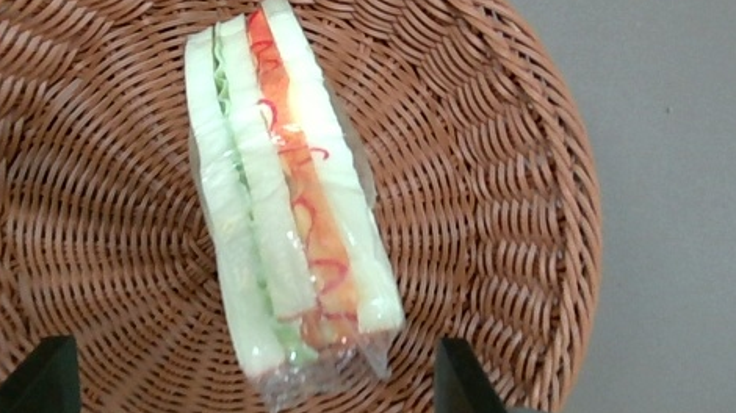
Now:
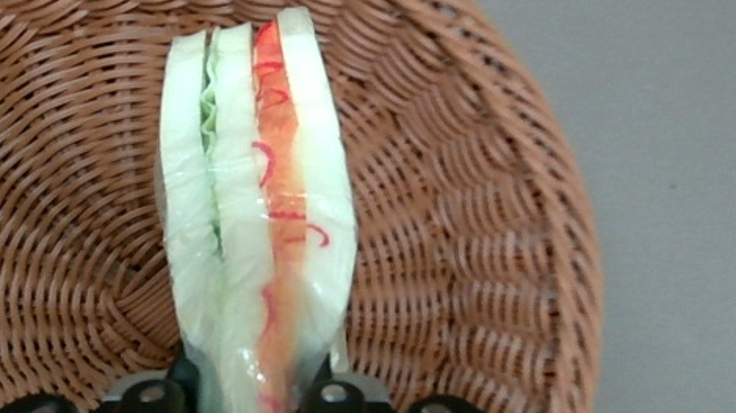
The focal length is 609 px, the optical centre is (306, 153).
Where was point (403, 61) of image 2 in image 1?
[417, 20]
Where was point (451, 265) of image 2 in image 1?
[474, 191]
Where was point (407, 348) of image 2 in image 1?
[442, 264]
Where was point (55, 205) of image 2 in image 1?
[140, 165]
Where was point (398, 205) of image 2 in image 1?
[424, 144]
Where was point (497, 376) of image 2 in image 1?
[519, 279]
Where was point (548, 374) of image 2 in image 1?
[560, 270]
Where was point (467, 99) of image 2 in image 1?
[474, 46]
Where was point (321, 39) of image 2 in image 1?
[347, 9]
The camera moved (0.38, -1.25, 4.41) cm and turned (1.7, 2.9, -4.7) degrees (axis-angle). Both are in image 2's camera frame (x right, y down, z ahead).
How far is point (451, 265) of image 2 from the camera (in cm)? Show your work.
In image 1: (474, 191)
Lens distortion: small
Without the rotation = (474, 191) rotated by (-1.7, -2.9, 4.7) degrees = (437, 221)
Shift in y = 221 - 265 = -44 px
Pixels from centre = 221 - 153 = 68 px
Depth = (focal length * move down - pixels from centre * move ahead) / shift = (609 * (-1.25) - 68 * 4.41) / (-44) = (-761.25 - 299.88) / (-44) = -1061.13 / (-44) = 24.1 cm
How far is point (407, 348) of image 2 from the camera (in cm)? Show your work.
In image 1: (442, 264)
Lens distortion: small
Without the rotation = (442, 264) rotated by (-1.7, -2.9, 4.7) degrees = (401, 291)
Shift in y = 291 - 348 = -57 px
Pixels from centre = 291 - 153 = 138 px
Depth = (focal length * move down - pixels from centre * move ahead) / shift = (609 * (-1.25) - 138 * 4.41) / (-57) = (-761.25 - 608.58) / (-57) = -1369.83 / (-57) = 24.0 cm
